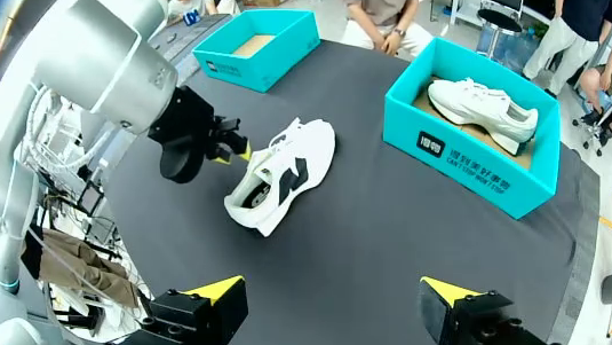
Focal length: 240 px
Who's closer to the camera, the shoebox @ (517, 183) or the box @ (291, 26)?
the shoebox
how wide the white shoe @ (294, 164) is?
120 millimetres
Let me know the depth of the white shoe @ (294, 164).
468 millimetres
